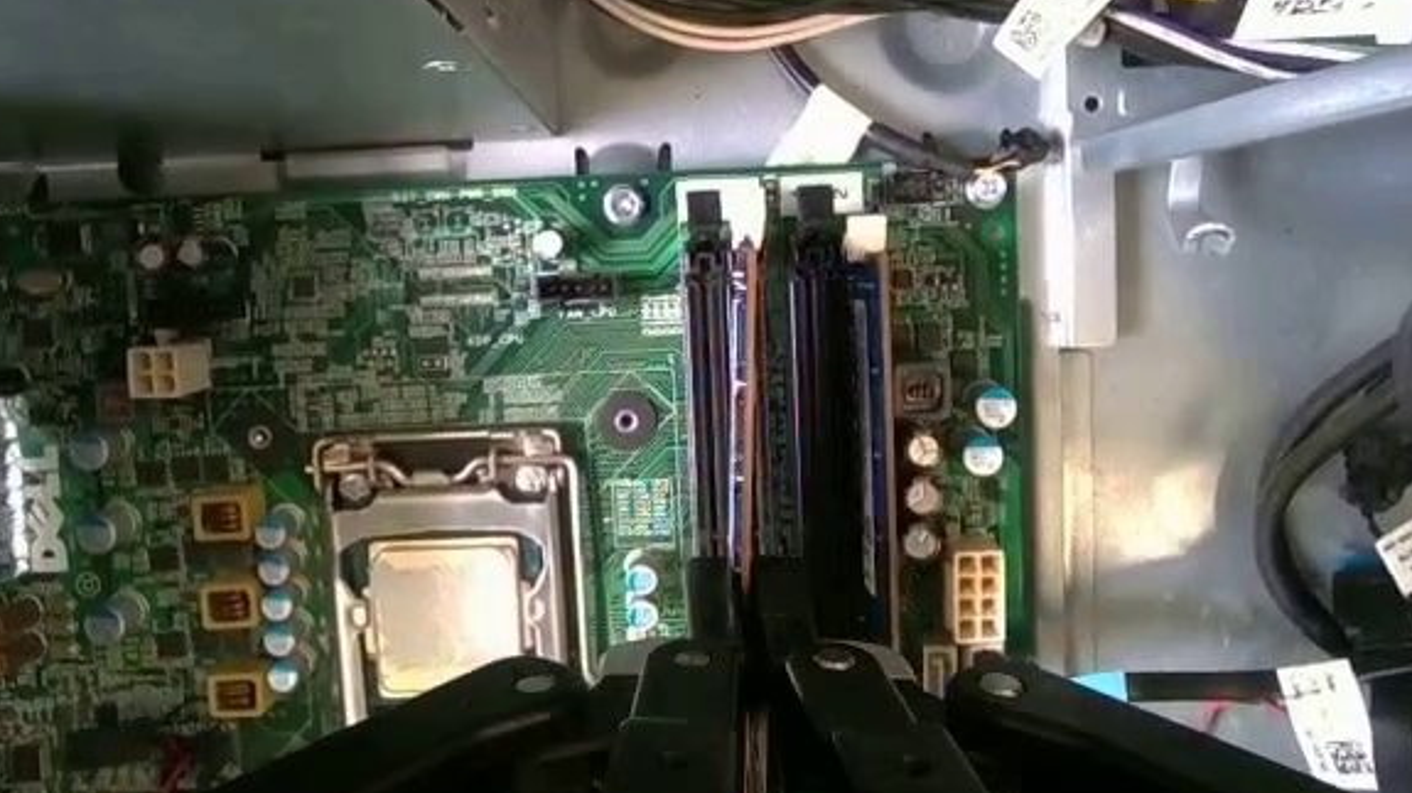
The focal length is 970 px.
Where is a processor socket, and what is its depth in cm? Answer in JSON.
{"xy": [453, 526], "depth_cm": 19.4}
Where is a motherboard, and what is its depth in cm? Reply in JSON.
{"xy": [244, 467], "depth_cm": 19.8}
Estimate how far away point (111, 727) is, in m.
0.202
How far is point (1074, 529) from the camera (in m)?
0.214
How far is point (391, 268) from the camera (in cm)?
19.5
